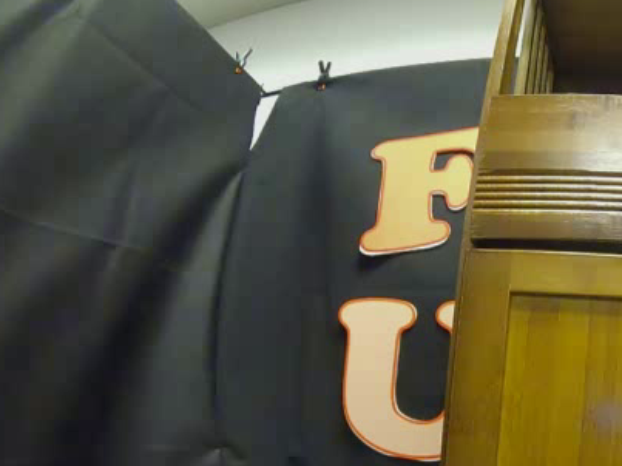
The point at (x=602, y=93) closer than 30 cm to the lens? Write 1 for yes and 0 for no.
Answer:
0
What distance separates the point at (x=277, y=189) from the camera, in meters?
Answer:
About 1.149 m.
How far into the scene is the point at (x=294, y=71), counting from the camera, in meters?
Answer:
About 1.413 m.
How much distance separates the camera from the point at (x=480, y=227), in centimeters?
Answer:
About 33.1 cm.
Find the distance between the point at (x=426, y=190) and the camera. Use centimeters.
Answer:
About 98.4 cm.
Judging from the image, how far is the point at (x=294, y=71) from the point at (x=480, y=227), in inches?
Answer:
About 48.2 in.
